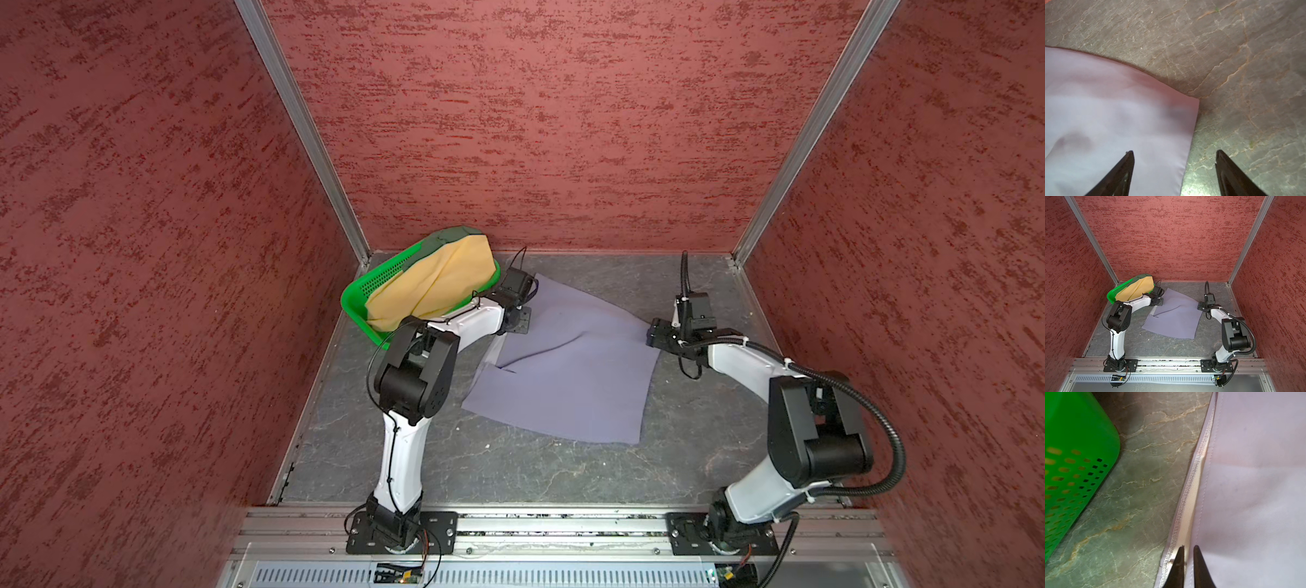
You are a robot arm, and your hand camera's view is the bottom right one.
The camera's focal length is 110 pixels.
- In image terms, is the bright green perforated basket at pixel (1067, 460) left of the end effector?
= yes
